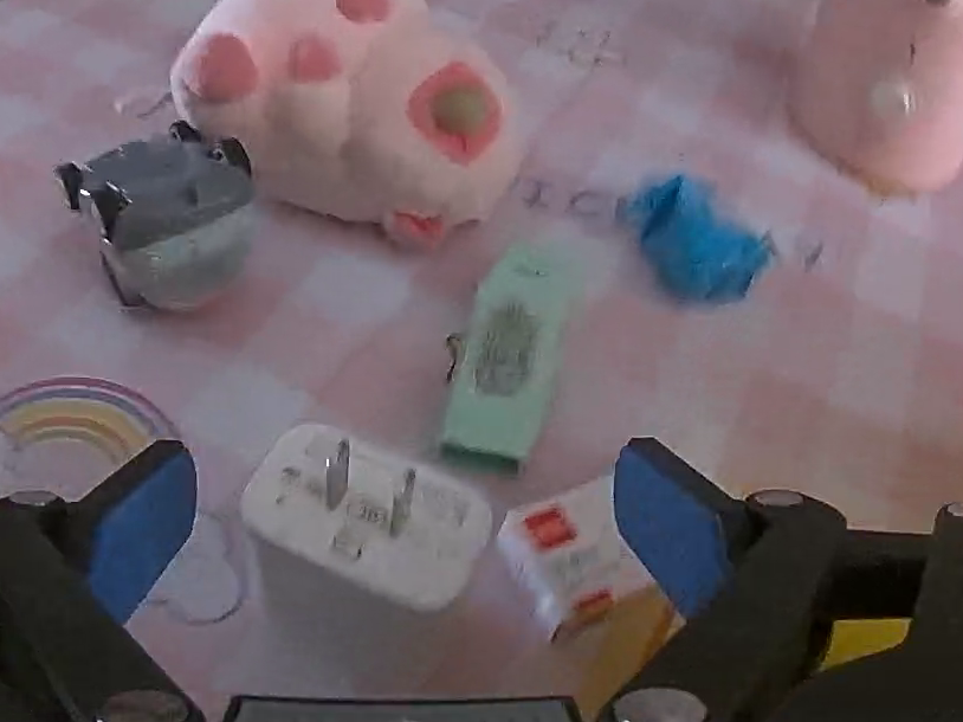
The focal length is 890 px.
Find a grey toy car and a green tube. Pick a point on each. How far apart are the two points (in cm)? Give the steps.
Grey toy car: pixel (172, 219), depth ≈ 22.0 cm
Green tube: pixel (509, 355), depth ≈ 23.2 cm
Gap in the image plane ≈ 9.4 cm
Depth gap = 23.2 - 22.0 = 1.2 cm
Total distance = √(gap in the image plane² + depth gap²) = √(9.4² + 1.2²) = 9.5 cm
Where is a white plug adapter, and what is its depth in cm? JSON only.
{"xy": [367, 533], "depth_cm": 15.6}
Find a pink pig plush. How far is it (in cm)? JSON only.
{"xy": [349, 101], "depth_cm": 25.0}
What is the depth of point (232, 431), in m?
0.23
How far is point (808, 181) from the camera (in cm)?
33.0
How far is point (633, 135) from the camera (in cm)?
34.1
